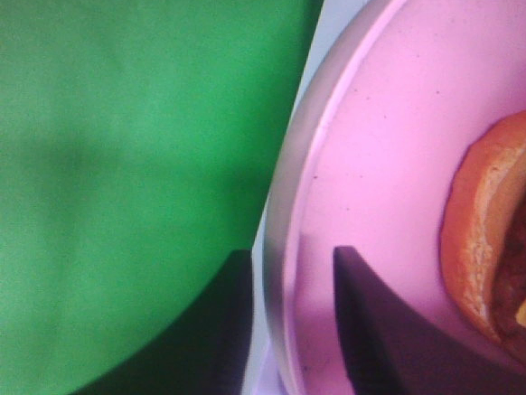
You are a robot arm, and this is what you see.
Prompt: How far does the hand have to reach forward to get level with the pink plate at (389, 97) (millimetres)? Format: JSON
Response: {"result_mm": 56}

Prompt: Give the two-axis move, ignoring depth, that centers the gripper on the pink plate at (389, 97). Report lengths in millimetres. Format: JSON Positive means right and up.
Response: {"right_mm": 30, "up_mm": 43}

Prompt: State the lateral offset of the burger at (515, 233) with respect to the gripper tips. Report lengths in millimetres. Format: JSON Count right as positive.
Response: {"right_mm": 81}

